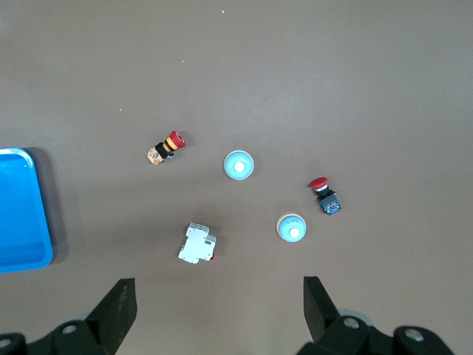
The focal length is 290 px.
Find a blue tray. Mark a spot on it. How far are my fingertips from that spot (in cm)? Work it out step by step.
Where the fingertips would meet: at (219, 282), depth ≈ 16.4 cm
Blue tray: at (42, 222), depth ≈ 59.9 cm
Forward = object depth − fingertip depth = 59.9 − 16.4 = 43.5 cm
Right of the fingertips ≈ -40.3 cm
Down from the fingertips ≈ 3.4 cm
Distance = √(forward² + right² + down²) = √(43.5² + (-40.3)² + 3.4²) = 59.4 cm
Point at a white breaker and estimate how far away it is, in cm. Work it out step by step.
Pixel: (197, 244)
Edges: (193, 263), (205, 226)
Size in the image = √((205 − 193)² + (263 − 226)²) = 39 px
True size ≈ 8.3 cm
Distance = focal length × true size ÷ size in the image = 290 × 8.3 ÷ 39 = 61.7 cm
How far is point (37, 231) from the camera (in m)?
0.635
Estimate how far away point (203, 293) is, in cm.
66.4
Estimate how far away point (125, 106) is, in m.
0.601
